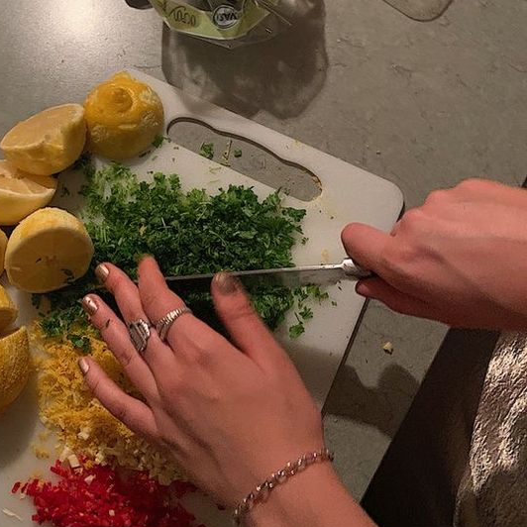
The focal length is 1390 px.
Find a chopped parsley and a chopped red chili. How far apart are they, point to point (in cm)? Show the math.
Chopped parsley: at (182, 244), depth ~ 94.6 cm
Chopped red chili: at (113, 512), depth ~ 89.8 cm
Difference in the image plane ~ 17.6 cm
Depth difference = 94.6 - 89.8 = 4.8 cm
Total distance = sqrt(difference in the image plane**2 + depth difference**2) = sqrt(17.6**2 + 4.8**2) = 18.2 cm
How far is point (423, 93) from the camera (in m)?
1.04
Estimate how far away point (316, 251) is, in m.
0.98
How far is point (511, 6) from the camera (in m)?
1.07
